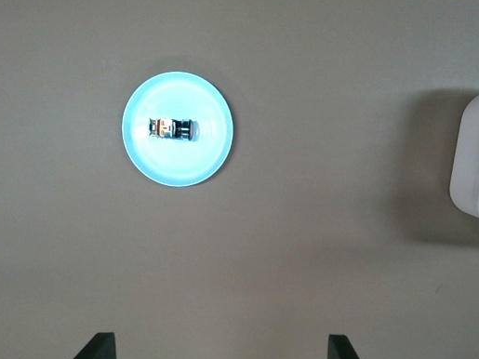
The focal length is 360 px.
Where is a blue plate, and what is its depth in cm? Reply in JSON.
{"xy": [174, 95], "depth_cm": 59.0}
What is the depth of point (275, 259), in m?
0.64
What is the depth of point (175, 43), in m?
0.58
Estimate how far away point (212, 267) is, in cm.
64.7
